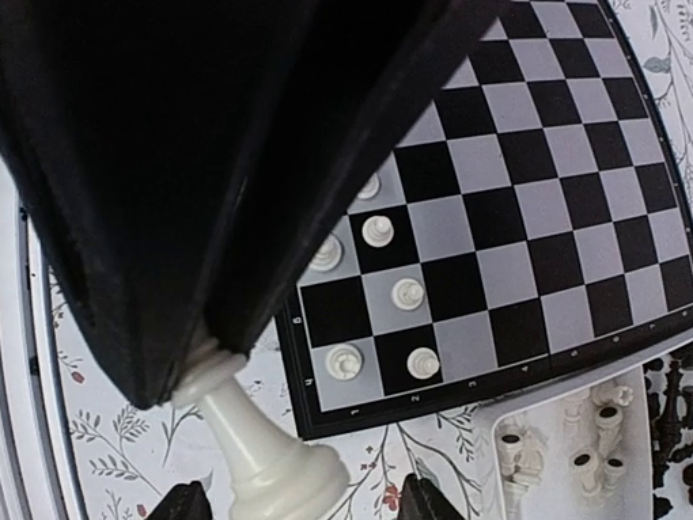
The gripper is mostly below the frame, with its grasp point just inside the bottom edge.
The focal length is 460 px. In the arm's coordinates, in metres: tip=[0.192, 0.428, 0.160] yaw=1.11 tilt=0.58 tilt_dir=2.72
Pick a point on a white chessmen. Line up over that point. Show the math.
White chessmen: pixel (287, 482)
Where the gripper would land: (307, 408)
Offset right in the picture ≈ 0.000 m
Offset up in the picture ≈ 0.017 m (as if seen from straight overhead; perspective puts the point's pixel below the landing spot)
Picture right, in the arm's axes = (cos(yaw), sin(yaw)) = (cos(1.11), sin(1.11)) = (0.445, 0.896)
Picture up, in the arm's axes = (-sin(yaw), cos(yaw)) = (-0.896, 0.445)
Move = offset right × picture right + offset up × picture up = 0.000 × (0.445, 0.896) + 0.017 × (-0.896, 0.445) = (-0.015, 0.008) m
New position = tip + move = (0.192, 0.428) + (-0.015, 0.008) = (0.177, 0.436) m
Length of the move = √((-0.015)² + 0.008²) = 0.017 m
Lined up already (within 0.02 m)? 0.017 < 0.02, so yes
